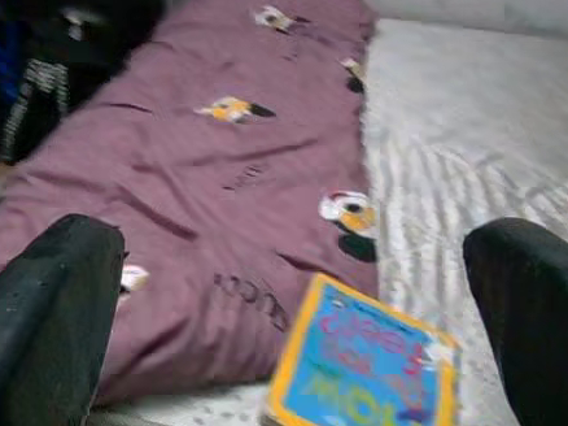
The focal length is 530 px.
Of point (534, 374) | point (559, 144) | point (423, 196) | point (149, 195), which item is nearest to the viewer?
point (534, 374)

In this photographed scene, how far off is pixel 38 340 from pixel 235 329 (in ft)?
1.36

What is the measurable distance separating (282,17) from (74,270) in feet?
4.23

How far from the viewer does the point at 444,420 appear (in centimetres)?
47.6

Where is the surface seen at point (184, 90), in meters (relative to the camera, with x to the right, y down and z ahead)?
(-0.182, -0.224, 0.955)

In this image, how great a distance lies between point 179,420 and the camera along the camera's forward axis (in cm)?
45.3

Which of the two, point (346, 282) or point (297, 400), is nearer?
point (297, 400)

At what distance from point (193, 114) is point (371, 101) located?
35.5 centimetres

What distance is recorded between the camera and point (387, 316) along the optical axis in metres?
0.55

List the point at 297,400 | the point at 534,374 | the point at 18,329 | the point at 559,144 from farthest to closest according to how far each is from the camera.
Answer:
the point at 559,144
the point at 297,400
the point at 534,374
the point at 18,329

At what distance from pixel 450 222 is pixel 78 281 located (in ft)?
2.29

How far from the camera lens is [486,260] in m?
0.10

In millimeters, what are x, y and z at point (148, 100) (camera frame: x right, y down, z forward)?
(-237, -196, 908)

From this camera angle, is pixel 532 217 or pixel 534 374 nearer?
pixel 534 374

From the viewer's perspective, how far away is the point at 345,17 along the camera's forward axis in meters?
1.28

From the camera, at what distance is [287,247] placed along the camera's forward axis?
23.79 inches

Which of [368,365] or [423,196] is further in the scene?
[423,196]

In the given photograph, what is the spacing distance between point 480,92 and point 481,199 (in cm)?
40.9

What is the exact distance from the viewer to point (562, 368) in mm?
75

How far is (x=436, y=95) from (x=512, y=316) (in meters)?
1.04

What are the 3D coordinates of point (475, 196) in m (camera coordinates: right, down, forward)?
(0.278, -0.024, 0.784)

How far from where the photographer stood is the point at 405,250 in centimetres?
67.2

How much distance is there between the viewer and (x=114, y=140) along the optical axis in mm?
781
